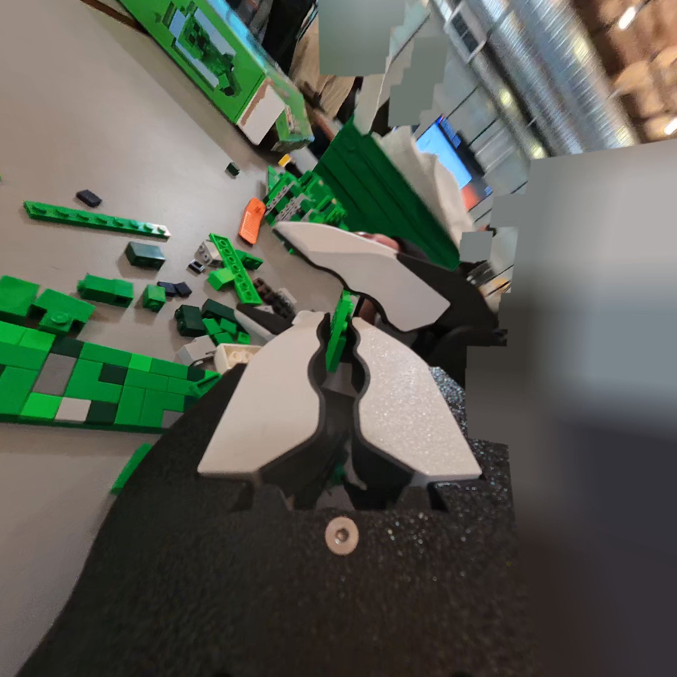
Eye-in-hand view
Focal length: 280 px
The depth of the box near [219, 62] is 36 cm.
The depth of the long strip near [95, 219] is 15 cm.
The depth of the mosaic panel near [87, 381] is 11 cm.
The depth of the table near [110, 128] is 20 cm.
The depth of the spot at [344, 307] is 12 cm.
